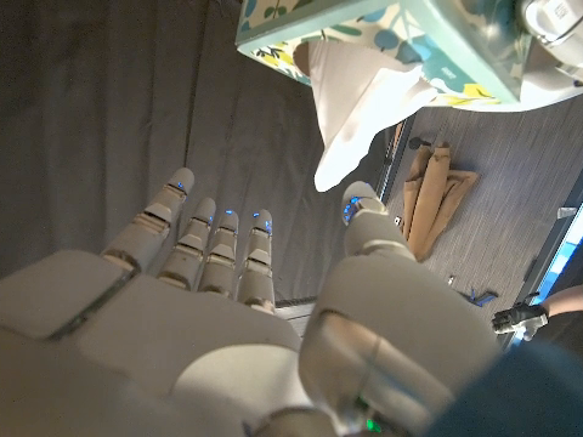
Tell me the distance between the camera and the spot at [549, 249]. In centimetres, please. Leave out the unit.
Answer:
187.2
From the camera's point of view, is the spot at [158, 142] more than 130 centimetres away?
Answer:
No
Which of the spot at [354, 30] and the spot at [61, 176] is at the front, depth-wise?
Answer:
spot at [354, 30]
quick q: the spot at [545, 38] farther from cam than the spot at [44, 77]?
Answer:
No
How far does the camera sit from the spot at [579, 57], in centimetres? Leave out the unit.
Answer:
16.2
How much distance lies between the spot at [545, 38] and the spot at [579, 57], point to point, in centimetres? Leave out the unit.
Answer:
2.6
